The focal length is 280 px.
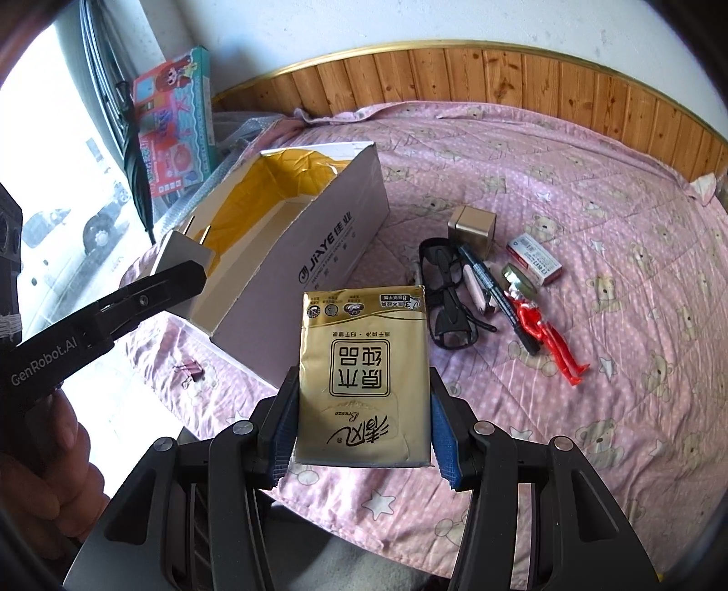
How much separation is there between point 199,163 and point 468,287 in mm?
844

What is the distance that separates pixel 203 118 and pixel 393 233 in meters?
0.74

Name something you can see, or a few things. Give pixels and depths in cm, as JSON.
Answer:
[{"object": "gold tissue pack", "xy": [364, 368], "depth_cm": 10.4}, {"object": "pink quilt", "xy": [568, 191], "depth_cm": 35.9}]

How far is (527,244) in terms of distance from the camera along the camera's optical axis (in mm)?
304

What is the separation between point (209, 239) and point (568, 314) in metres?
0.51

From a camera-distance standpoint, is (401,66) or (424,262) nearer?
(424,262)

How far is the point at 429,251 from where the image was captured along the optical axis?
321 mm

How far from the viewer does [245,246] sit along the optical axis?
18.09 inches

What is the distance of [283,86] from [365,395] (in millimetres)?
954

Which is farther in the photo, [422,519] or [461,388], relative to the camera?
[461,388]

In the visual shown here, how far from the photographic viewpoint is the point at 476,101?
0.52 m

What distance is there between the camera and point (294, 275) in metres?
0.27

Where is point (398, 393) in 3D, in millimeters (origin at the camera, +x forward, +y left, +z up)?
(98, -14, -34)

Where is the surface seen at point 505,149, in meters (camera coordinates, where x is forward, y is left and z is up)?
(0.472, -0.308, 0.322)

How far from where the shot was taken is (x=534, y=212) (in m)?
0.35

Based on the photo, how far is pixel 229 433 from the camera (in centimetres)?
7.2

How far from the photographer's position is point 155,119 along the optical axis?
585 mm

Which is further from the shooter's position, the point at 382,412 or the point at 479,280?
the point at 479,280
